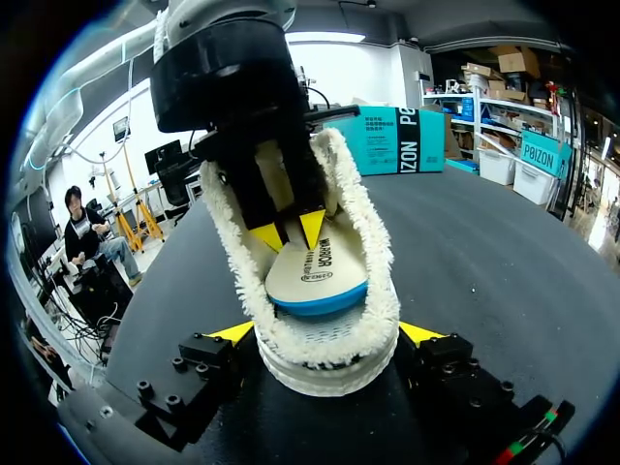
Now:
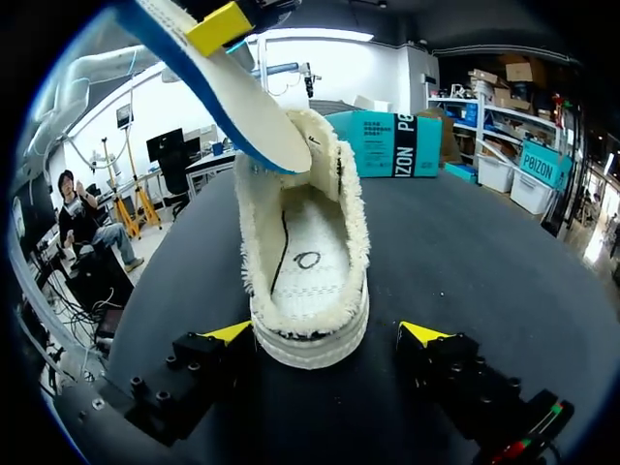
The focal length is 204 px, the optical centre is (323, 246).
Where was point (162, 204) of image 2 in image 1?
[164, 217]
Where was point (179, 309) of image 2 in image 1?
[178, 325]
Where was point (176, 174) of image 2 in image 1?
[176, 186]
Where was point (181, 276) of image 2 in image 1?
[180, 289]
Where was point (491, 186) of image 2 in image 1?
[493, 179]
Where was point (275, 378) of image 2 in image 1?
[291, 403]
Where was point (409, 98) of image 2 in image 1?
[404, 96]
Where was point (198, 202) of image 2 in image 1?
[197, 211]
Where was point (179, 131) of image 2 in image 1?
[177, 142]
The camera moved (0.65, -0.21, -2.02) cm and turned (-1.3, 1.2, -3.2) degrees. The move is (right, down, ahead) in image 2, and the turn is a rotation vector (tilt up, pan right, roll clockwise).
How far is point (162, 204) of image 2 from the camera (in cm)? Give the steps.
Same point in image 1: (164, 217)
Lens distortion: too large to triangulate
Depth ≈ 276.0 cm
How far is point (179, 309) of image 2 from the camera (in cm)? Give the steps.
Same point in image 1: (178, 325)
Lens distortion: too large to triangulate
Depth ≈ 14.2 cm
